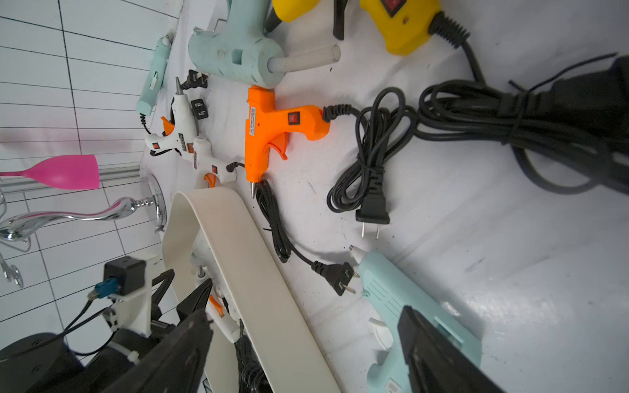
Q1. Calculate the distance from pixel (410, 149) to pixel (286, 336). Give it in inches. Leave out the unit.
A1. 8.8

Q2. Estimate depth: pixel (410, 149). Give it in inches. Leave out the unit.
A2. 6.4

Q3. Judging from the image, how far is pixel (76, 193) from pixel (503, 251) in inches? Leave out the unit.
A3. 39.7

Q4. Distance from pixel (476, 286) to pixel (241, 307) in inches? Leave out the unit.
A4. 8.3

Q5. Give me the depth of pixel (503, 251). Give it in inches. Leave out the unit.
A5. 5.4

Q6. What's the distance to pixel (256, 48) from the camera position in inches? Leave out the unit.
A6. 7.8

